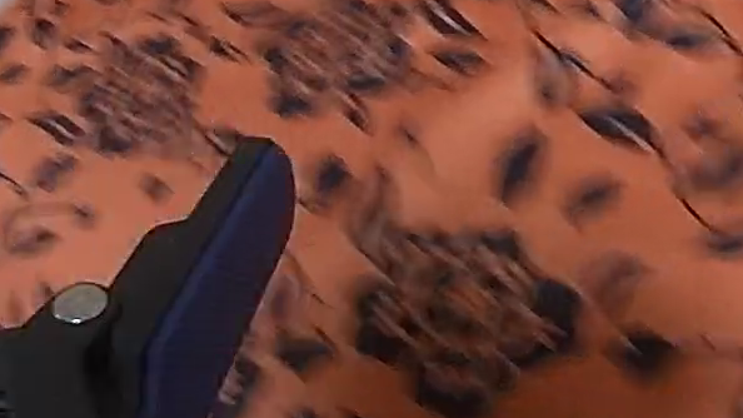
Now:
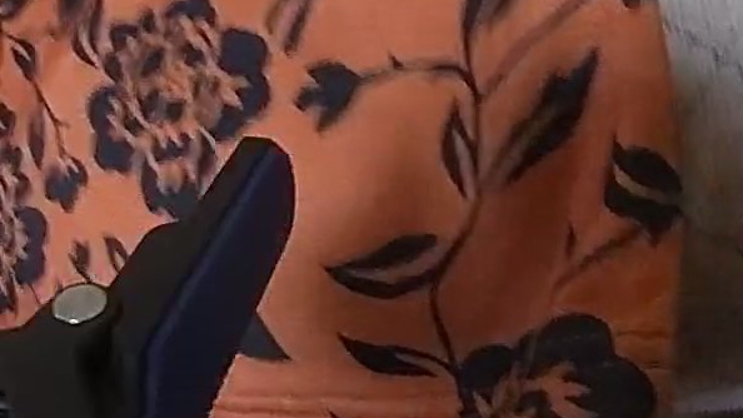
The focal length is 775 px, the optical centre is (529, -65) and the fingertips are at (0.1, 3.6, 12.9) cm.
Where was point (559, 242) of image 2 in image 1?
out of view
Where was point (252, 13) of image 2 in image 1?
[570, 270]
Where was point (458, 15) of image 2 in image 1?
out of view
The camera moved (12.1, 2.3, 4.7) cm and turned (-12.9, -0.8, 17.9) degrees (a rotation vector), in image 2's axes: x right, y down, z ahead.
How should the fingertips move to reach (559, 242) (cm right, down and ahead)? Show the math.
Match in image 1: out of view, so can't triangulate
Depth ≈ 15.9 cm
Right of the camera ≈ 0.6 cm
Down from the camera ≈ 6.7 cm
Offset = (right, down, depth) - fingertips = (0.6, 6.7, 15.9) - (0.1, 3.6, 12.9) = (0.5, 3.1, 3.0) cm
If I closed now, would that point be between the fingertips? no
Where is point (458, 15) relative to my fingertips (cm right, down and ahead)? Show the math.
Match in image 1: out of view, so can't triangulate
Depth ≈ 18.3 cm
Right of the camera = (x - centre x) · depth / focal length = (458 - 529) · 18.3 / 775 = -1.7 cm
Down from the camera = (y - centre y) · depth / focal length = (15 - (-65)) · 18.3 / 775 = 1.9 cm
Offset = (right, down, depth) - fingertips = (-1.7, 1.9, 18.3) - (0.1, 3.6, 12.9) = (-1.8, -1.7, 5.4) cm
If I closed now, would that point be between the fingertips? no
